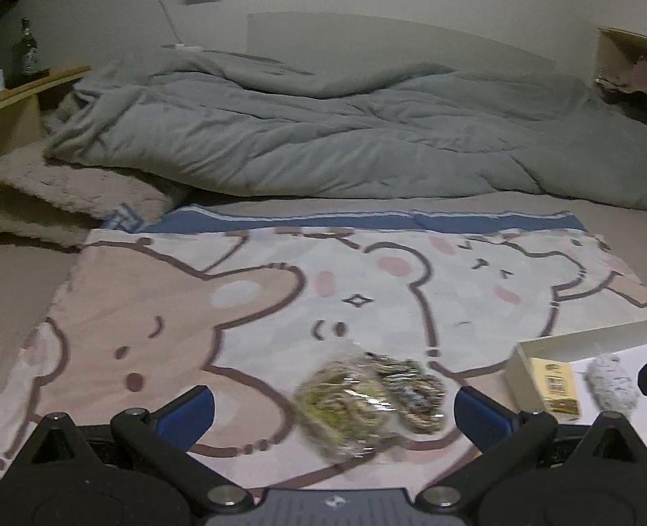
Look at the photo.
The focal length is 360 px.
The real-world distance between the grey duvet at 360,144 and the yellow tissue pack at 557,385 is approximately 23.7 inches.
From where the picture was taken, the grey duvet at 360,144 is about 29.3 inches away.
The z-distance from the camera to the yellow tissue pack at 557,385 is 12.1 inches.
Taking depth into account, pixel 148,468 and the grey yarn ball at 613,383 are 16.7 inches apart.
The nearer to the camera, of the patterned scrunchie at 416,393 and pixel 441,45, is the patterned scrunchie at 416,393.
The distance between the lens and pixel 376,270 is 19.8 inches.
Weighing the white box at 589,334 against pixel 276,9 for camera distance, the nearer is the white box at 589,334.
